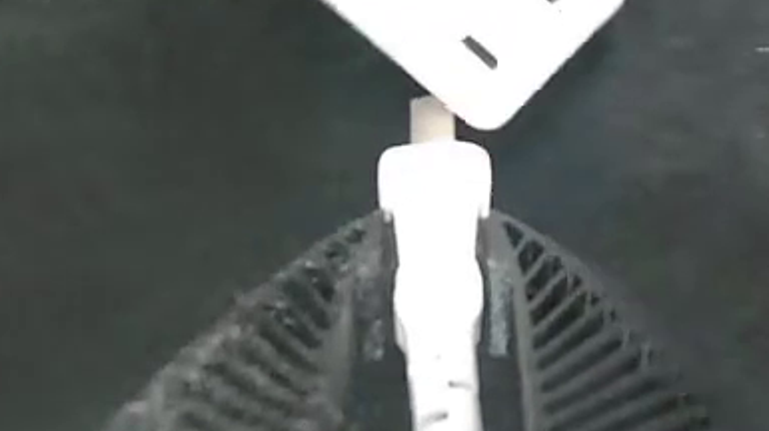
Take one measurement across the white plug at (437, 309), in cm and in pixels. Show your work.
True size ≈ 1.2 cm
Edges: (394, 309), (482, 309)
Apparent size = 482 - 394 = 88 px
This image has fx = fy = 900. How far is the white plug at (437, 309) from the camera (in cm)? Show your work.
Depth = focal length * true size / apparent size = 900 * 1.2 / 88 = 12.3 cm
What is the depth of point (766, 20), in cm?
14.2
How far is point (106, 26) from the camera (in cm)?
14.3
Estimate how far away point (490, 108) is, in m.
0.14
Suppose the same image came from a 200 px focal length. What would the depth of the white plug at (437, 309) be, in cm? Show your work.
Depth = focal length * true size / apparent size = 200 * 1.2 / 88 = 2.7 cm
